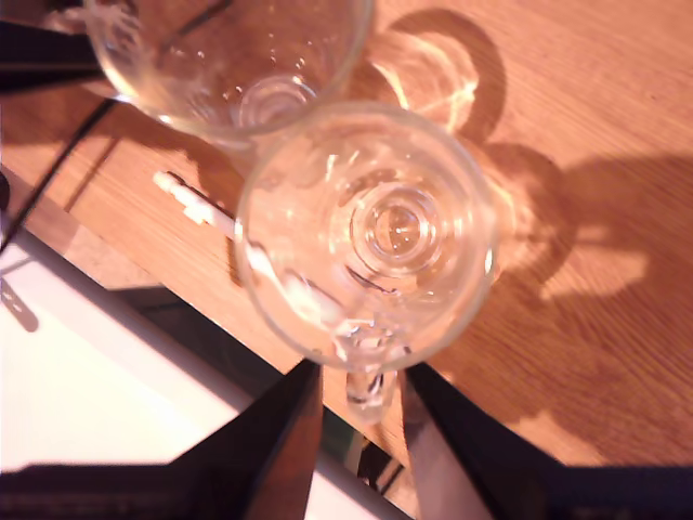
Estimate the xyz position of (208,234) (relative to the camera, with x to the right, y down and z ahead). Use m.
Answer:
(-0.072, -0.013, 0.244)

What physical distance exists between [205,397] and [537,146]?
7.79 inches

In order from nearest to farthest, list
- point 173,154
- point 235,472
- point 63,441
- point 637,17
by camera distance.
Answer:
point 235,472
point 637,17
point 173,154
point 63,441

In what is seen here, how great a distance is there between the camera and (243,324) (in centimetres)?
24.5

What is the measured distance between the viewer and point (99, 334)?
25.9 cm

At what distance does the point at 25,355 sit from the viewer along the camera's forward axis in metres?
0.27

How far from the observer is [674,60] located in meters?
0.20

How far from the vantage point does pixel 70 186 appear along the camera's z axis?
10.10 inches

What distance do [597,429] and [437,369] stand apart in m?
0.07

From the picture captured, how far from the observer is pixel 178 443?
10.02 inches

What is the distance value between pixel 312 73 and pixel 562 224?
12.8 cm

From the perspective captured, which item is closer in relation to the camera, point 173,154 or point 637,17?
point 637,17

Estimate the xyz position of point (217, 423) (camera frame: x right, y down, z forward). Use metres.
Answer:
(-0.069, 0.083, 0.250)

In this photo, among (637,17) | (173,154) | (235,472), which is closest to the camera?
(235,472)

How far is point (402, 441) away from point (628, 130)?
0.17 metres

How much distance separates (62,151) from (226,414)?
159 millimetres

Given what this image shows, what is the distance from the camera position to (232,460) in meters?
0.08

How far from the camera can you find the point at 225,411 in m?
0.25

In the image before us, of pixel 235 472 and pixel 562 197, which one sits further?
pixel 562 197

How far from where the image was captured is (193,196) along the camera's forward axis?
238mm

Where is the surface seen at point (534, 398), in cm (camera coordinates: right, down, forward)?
(8.1, 6.2, 22.1)

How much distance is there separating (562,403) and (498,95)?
137mm
